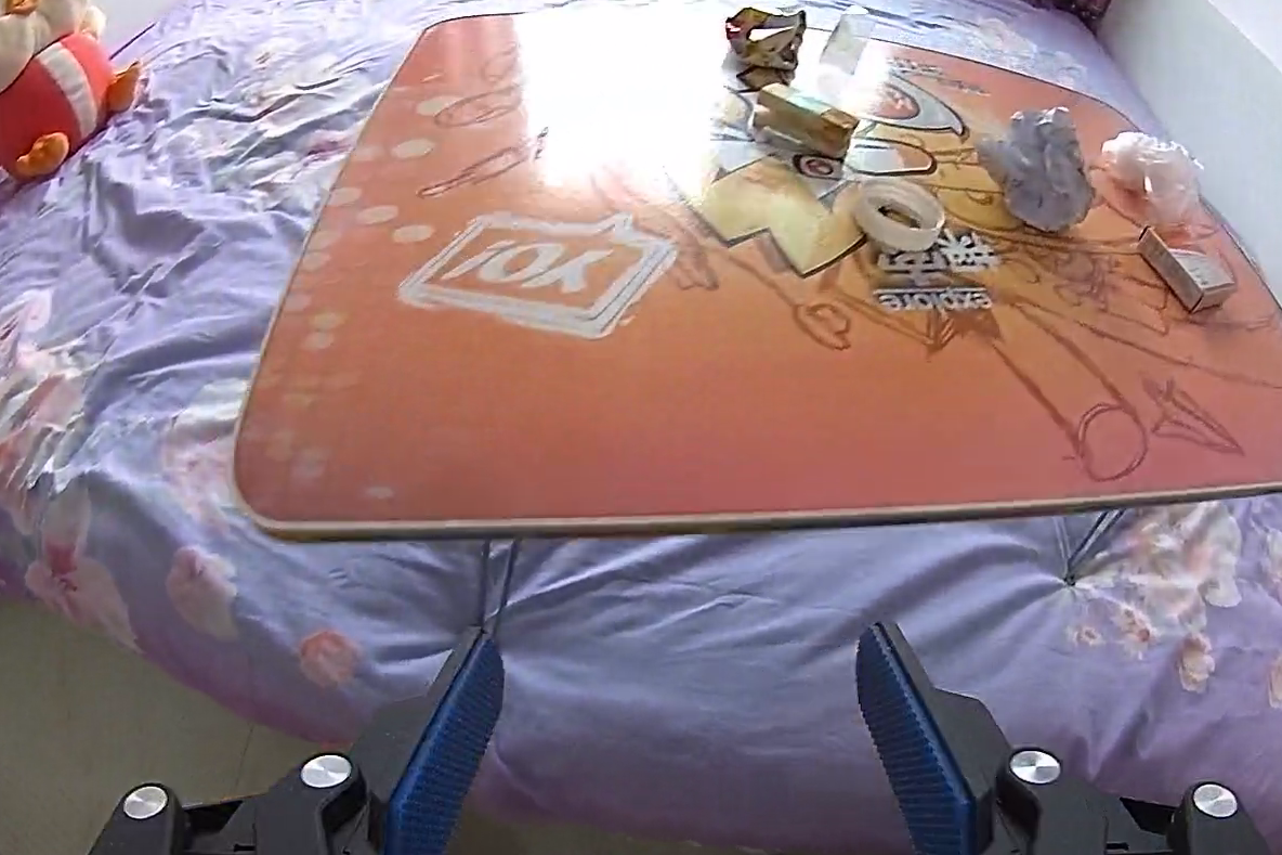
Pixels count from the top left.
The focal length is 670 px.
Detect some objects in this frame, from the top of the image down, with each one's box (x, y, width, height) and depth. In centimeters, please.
1. crumpled gray plastic bag: [977, 106, 118, 127], 26.9 cm
2. crumpled white plastic bag: [1099, 132, 101, 92], 29.8 cm
3. white tape roll: [853, 181, 92, 70], 26.7 cm
4. small white box: [1139, 228, 96, 84], 26.6 cm

